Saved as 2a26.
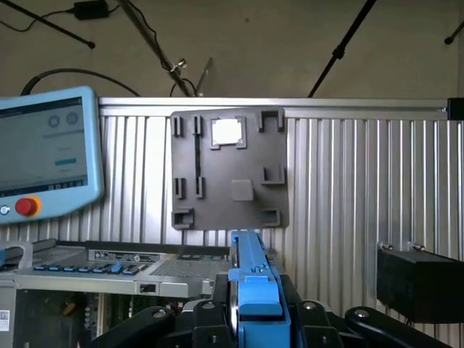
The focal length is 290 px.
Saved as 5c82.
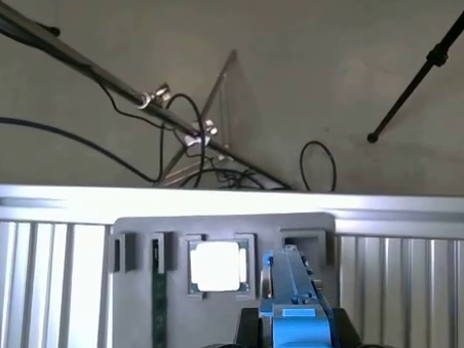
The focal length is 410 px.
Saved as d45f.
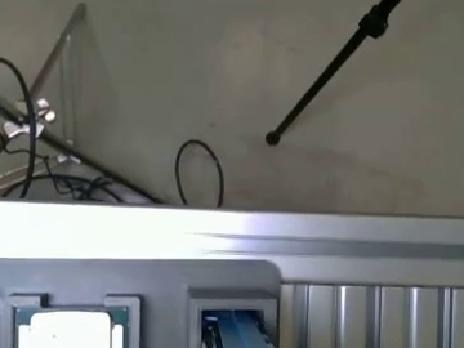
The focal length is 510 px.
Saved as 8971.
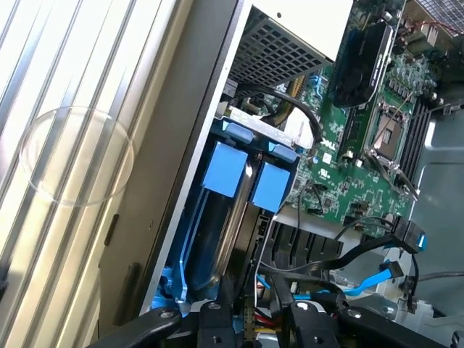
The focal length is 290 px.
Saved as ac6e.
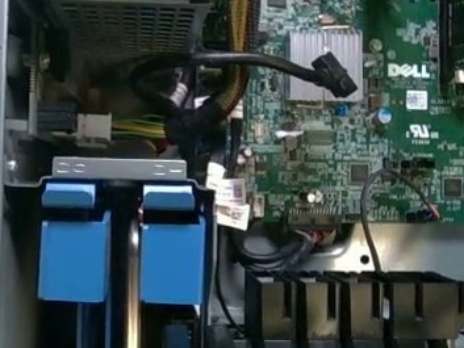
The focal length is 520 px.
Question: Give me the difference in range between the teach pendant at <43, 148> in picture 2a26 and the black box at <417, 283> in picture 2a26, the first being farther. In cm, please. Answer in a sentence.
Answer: The difference in camera distance, the teach pendant at <43, 148> in picture 2a26 minus the black box at <417, 283> in picture 2a26, is 12cm.

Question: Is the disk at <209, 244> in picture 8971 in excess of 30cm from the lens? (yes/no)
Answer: No.

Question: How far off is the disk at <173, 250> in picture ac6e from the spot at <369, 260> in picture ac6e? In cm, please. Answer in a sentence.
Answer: Going straight from the spot at <369, 260> in picture ac6e to the disk at <173, 250> in picture ac6e covers 21cm.

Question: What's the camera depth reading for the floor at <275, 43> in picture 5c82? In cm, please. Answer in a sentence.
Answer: The floor at <275, 43> in picture 5c82 sits 126cm from the camera.

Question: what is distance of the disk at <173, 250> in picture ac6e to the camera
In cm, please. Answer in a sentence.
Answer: Relative to the camera, the disk at <173, 250> in picture ac6e sits at a depth of 17cm.

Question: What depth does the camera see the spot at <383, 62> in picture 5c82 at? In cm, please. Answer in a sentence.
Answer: The distance between the lens and the spot at <383, 62> in picture 5c82 is 120cm.

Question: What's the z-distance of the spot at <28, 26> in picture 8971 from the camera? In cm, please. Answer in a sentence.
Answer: The distance between the lens and the spot at <28, 26> in picture 8971 is 25cm.

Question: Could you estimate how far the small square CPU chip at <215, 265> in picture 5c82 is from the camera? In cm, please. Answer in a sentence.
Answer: The picture puts the small square CPU chip at <215, 265> in picture 5c82 at a depth of 36cm.

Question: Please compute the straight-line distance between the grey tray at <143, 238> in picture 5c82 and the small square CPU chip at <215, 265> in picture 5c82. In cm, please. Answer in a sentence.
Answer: The 3D distance between the grey tray at <143, 238> in picture 5c82 and the small square CPU chip at <215, 265> in picture 5c82 comes to 8cm.

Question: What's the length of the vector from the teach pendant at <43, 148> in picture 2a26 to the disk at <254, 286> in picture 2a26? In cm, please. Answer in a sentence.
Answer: The direct distance between the teach pendant at <43, 148> in picture 2a26 and the disk at <254, 286> in picture 2a26 works out to 54cm.

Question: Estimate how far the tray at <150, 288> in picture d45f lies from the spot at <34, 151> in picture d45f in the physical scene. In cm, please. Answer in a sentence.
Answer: The spot at <34, 151> in picture d45f and the tray at <150, 288> in picture d45f are 53cm apart.

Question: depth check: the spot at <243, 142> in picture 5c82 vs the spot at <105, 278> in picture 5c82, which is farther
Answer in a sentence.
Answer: For the spot at <243, 142> in picture 5c82 versus the spot at <105, 278> in picture 5c82, the deeper object is the spot at <243, 142> in picture 5c82.

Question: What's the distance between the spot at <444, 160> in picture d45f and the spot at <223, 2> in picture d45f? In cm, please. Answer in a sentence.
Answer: The distance separating the spot at <444, 160> in picture d45f and the spot at <223, 2> in picture d45f is roughly 62cm.

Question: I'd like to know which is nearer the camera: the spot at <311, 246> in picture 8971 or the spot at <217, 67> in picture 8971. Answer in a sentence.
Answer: Out of the spot at <311, 246> in picture 8971 and the spot at <217, 67> in picture 8971, closest to the camera is the spot at <217, 67> in picture 8971.

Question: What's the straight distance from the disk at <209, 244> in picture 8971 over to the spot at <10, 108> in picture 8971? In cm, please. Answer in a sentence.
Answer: The distance of the disk at <209, 244> in picture 8971 from the spot at <10, 108> in picture 8971 is about 22cm.

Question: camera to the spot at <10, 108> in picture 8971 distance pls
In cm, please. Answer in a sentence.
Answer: In camera coordinates, the spot at <10, 108> in picture 8971 has a depth of 25cm.

